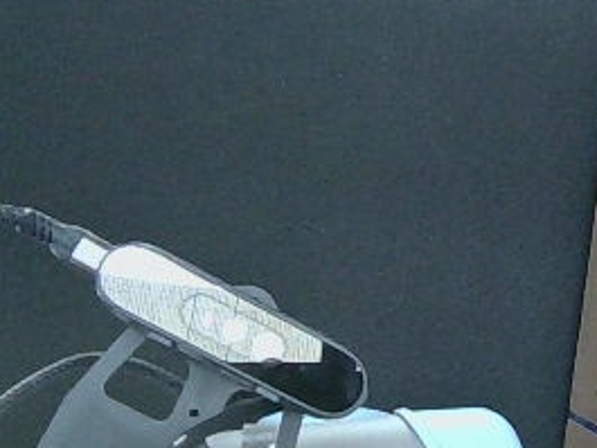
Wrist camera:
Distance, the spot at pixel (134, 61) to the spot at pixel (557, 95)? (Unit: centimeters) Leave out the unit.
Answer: 56.2
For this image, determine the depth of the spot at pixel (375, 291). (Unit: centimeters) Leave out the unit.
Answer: 139.3
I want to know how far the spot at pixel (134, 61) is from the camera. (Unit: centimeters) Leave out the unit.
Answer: 141.2
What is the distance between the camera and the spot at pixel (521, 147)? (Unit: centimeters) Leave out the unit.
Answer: 139.3
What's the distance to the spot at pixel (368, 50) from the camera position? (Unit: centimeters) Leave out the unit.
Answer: 140.6
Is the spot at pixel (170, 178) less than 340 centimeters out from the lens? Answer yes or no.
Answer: yes
